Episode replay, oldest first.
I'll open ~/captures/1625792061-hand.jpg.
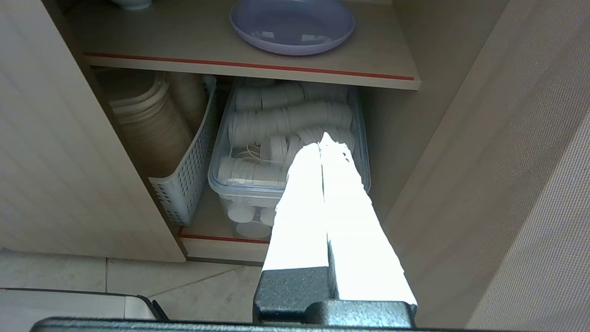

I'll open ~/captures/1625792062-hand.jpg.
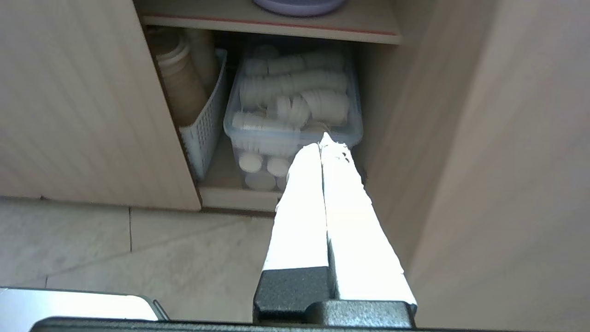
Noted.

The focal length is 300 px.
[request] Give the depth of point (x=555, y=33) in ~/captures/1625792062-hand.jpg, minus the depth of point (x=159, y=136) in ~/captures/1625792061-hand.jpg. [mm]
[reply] -339 mm
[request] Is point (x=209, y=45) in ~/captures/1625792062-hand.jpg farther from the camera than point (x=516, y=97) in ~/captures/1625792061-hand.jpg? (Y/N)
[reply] Y
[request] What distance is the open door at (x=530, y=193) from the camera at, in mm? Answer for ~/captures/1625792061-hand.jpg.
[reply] ~230 mm
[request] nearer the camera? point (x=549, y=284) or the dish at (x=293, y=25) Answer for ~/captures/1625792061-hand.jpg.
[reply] point (x=549, y=284)
